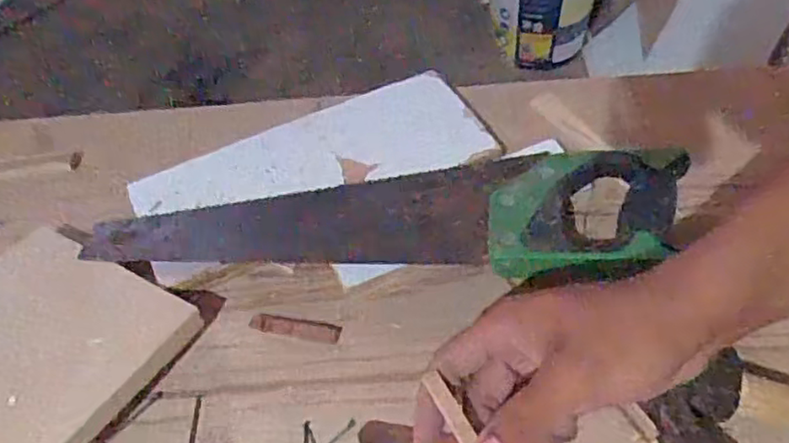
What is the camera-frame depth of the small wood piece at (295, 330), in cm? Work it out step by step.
Edges: (250, 321), (340, 335)
Actual span across the line of sight ≈ 6.5 cm
Span in pixels = √((340 − 250)² + (335 − 321)²) = 91 px
Focal length ≈ 660 px
Depth = focal length × actual span / span in pixels = 660 × 6.5 / 91 = 47.1 cm
